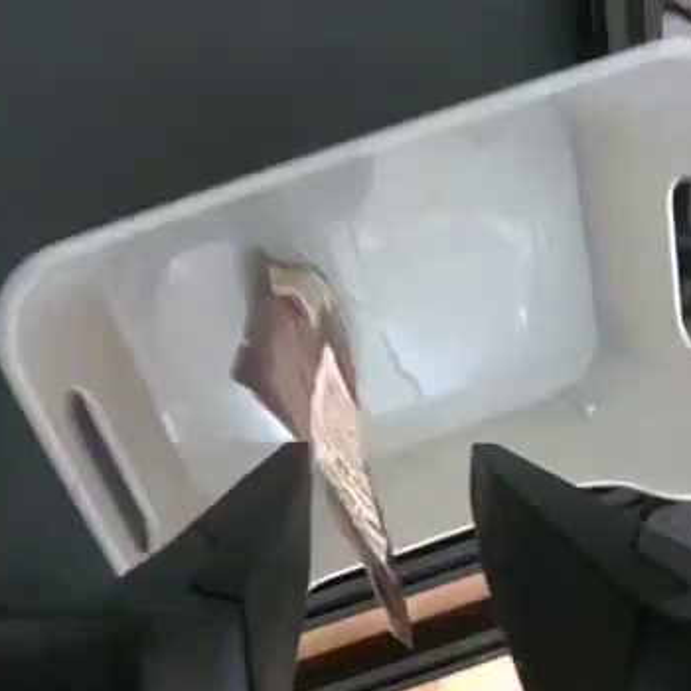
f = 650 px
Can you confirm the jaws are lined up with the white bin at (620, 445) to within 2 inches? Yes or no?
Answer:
No
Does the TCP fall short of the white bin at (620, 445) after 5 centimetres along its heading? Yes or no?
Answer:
Yes
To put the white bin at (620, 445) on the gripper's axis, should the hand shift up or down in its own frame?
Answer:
Down
